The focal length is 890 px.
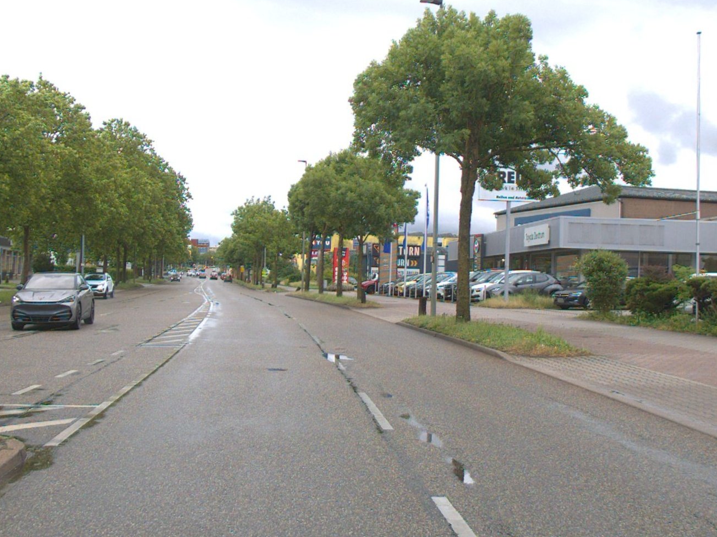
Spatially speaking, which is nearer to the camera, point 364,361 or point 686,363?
point 686,363

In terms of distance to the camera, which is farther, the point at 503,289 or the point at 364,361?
the point at 503,289

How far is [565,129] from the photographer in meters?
22.7

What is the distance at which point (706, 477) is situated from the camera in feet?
24.3

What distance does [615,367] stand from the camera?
15321 mm

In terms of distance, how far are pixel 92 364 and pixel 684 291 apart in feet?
61.4

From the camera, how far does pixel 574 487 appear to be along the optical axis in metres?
6.93

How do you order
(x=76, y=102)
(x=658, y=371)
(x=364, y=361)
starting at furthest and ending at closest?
(x=76, y=102)
(x=364, y=361)
(x=658, y=371)

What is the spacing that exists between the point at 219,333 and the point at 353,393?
12.7 metres

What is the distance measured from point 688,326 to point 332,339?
1001 cm

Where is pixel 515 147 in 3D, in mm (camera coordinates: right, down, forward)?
(4239, -3145, 24414)

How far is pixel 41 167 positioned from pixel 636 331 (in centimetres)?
2748

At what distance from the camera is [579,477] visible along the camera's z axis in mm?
7325

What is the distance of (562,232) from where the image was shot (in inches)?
1832

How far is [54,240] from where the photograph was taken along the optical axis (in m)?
71.7

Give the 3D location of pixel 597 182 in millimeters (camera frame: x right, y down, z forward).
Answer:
(6622, -2269, 25103)

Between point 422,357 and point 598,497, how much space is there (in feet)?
37.5

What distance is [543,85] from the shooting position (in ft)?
69.5

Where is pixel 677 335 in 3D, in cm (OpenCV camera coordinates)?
(820, 164, 2341)

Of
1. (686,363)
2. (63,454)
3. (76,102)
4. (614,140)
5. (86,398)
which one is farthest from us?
(76,102)

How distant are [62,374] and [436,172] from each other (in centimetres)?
1787

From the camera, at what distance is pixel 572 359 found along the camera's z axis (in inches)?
661

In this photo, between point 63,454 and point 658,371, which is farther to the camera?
point 658,371
